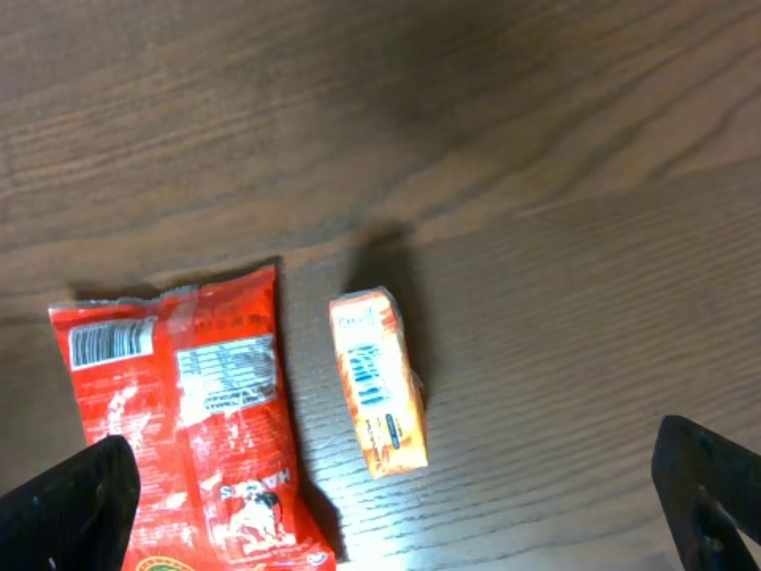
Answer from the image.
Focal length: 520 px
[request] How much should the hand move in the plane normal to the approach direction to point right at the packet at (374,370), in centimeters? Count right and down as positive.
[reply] -0.4, 4.7
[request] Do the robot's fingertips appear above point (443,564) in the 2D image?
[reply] yes
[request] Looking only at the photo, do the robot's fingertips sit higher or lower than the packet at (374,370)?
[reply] lower
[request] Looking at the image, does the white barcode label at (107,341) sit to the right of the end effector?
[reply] no
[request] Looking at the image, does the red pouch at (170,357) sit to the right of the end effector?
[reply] no
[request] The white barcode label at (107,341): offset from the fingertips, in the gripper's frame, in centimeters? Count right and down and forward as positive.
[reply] -12.7, 5.1, 13.0
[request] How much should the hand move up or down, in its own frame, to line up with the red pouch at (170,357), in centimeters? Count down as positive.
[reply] 5.6
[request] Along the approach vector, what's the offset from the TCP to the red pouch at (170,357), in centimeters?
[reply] 12.4
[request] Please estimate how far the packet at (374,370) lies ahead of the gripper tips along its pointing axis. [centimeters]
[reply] 10.3
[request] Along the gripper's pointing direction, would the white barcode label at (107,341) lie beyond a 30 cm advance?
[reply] no
